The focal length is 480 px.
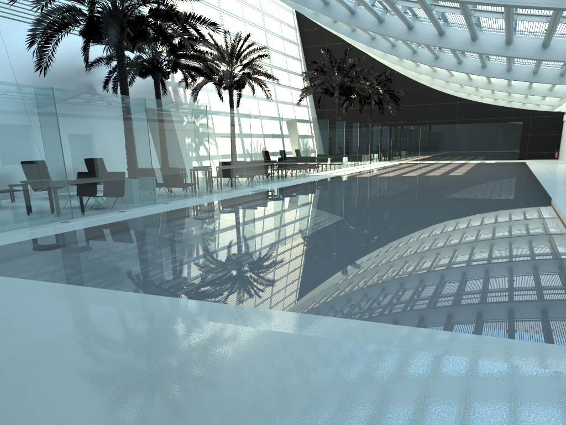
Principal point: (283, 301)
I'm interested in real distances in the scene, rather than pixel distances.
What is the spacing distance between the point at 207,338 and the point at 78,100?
8.85 meters

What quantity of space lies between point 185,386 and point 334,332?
54.0 inches

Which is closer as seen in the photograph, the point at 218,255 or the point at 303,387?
the point at 303,387

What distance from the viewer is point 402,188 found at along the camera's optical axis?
16.1 m

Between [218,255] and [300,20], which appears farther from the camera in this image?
[300,20]

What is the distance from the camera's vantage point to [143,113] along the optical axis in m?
12.2

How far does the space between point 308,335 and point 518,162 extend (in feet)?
111

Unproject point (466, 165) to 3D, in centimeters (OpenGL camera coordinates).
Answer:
(1182, 883, -3108)

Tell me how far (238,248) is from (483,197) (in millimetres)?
8715

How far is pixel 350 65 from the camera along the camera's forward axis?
1099 inches

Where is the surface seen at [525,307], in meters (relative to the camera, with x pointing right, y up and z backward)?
(2.22, -0.05, -4.41)

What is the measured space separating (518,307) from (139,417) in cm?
346

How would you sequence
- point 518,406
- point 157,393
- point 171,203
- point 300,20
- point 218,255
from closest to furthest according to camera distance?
point 518,406 < point 157,393 < point 218,255 < point 171,203 < point 300,20

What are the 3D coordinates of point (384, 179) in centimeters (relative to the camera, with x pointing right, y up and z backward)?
(430, 520, -2045)

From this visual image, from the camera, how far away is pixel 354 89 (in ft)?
96.0

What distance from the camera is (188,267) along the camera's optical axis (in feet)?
20.3

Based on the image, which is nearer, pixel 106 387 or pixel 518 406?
pixel 518 406

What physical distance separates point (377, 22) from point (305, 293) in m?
13.4

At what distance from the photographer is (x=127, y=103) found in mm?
11619

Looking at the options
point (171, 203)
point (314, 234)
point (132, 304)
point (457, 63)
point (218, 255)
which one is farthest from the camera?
point (457, 63)

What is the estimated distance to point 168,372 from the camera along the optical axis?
3.19 metres

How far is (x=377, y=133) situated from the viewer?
33.7 metres

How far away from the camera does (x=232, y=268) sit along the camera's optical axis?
239 inches
